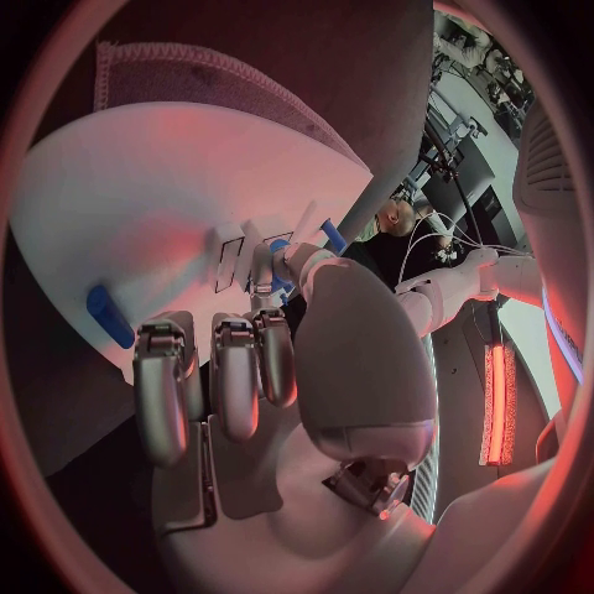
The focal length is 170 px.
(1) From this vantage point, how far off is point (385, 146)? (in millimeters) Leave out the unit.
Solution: 200
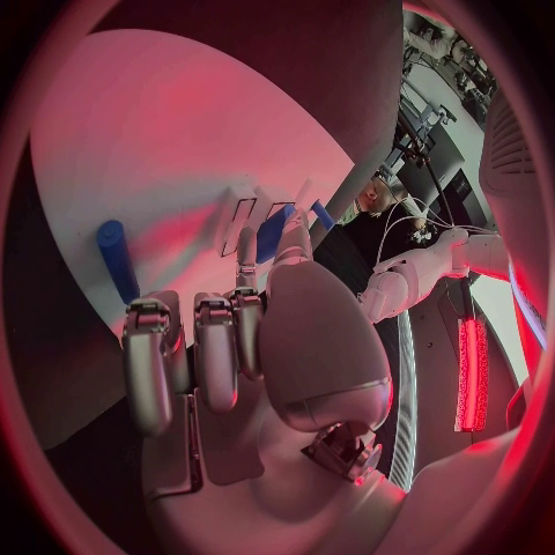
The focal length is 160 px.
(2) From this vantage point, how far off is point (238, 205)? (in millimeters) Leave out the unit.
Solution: 106
